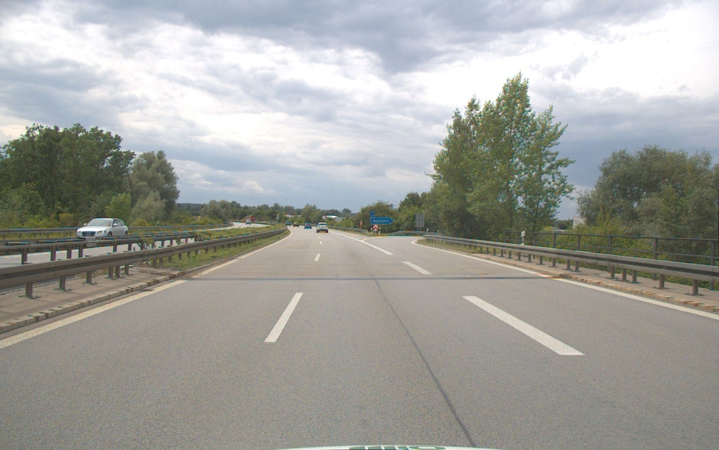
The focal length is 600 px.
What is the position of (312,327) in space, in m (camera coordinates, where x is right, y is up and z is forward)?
(-0.83, -1.58, 9.44)

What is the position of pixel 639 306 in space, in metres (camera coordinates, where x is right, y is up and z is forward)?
(5.24, -1.55, 11.58)

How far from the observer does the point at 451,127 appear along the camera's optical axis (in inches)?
2005

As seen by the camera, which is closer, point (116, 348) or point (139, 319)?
point (116, 348)

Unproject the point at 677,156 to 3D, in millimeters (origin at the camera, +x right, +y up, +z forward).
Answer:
(33735, 6679, 65428)

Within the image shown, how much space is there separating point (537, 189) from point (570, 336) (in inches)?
1211

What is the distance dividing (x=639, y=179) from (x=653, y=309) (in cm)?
6306

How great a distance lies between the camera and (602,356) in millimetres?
7125

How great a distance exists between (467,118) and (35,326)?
4353 centimetres

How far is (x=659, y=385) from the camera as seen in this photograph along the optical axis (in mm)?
5886

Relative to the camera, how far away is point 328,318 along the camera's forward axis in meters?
10.1

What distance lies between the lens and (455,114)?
49.7 m

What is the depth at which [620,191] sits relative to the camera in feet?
230

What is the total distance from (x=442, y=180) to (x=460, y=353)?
4576cm

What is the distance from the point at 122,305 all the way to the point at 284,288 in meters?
4.27

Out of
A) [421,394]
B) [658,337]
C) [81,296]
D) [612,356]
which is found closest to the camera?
[421,394]

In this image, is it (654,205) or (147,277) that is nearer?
(147,277)

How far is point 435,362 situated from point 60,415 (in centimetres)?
391

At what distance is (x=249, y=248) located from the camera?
35.6m

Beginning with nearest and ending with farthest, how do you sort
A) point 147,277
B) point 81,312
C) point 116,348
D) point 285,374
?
point 285,374, point 116,348, point 81,312, point 147,277

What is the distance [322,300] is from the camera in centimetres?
1288

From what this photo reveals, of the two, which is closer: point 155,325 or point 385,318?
point 155,325

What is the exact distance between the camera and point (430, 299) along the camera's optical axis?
1307 centimetres
